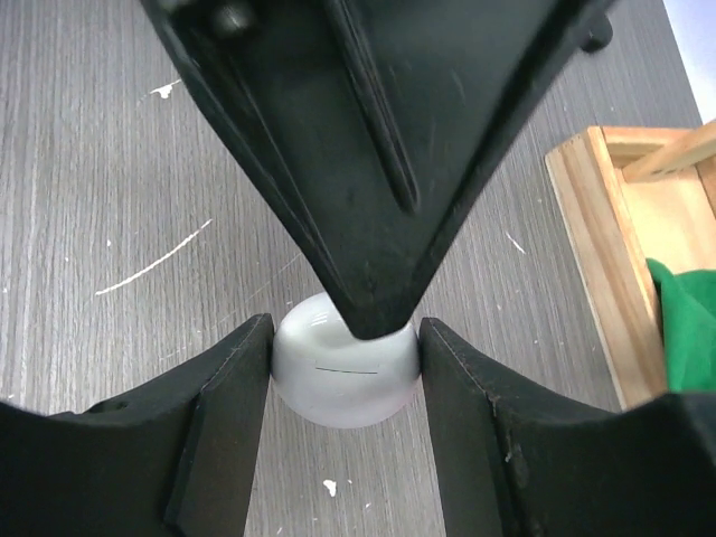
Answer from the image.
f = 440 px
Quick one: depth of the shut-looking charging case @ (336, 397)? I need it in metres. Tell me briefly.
About 0.137 metres from the camera.
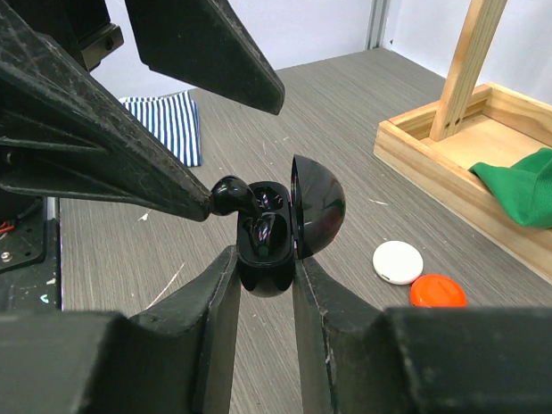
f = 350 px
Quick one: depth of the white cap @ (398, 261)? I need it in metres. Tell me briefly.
About 0.355 metres from the camera.
